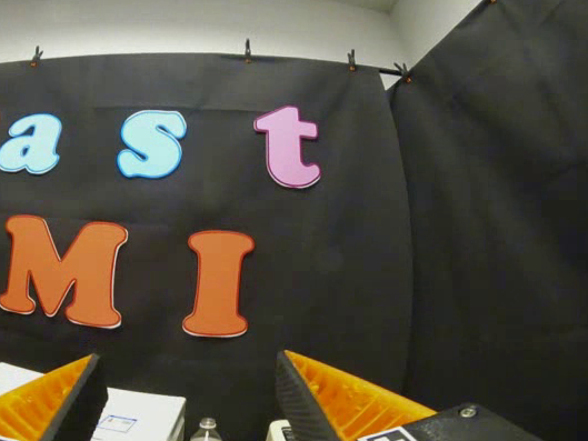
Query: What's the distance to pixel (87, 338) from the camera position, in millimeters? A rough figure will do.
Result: 703 millimetres
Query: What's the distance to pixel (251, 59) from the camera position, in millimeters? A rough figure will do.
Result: 1011 millimetres
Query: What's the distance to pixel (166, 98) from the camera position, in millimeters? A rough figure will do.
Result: 901 millimetres
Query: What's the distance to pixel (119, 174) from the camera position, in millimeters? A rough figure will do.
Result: 817 millimetres
